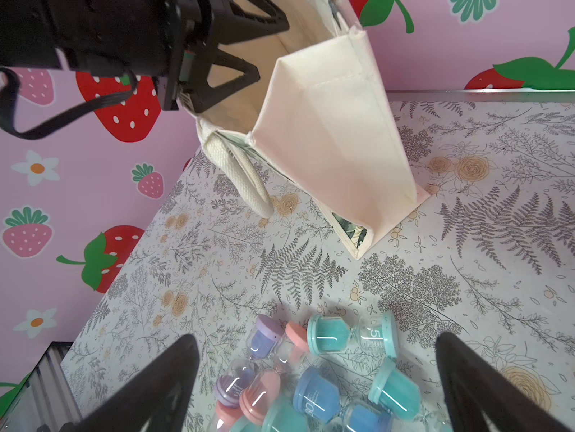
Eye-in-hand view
How far ahead along the tool axis is the teal hourglass located at column 347, row 332 from the TCP?
5.4 inches

What's the sideways correction so the jaws line up with the teal hourglass located at column 347, row 332?
1.5 inches right

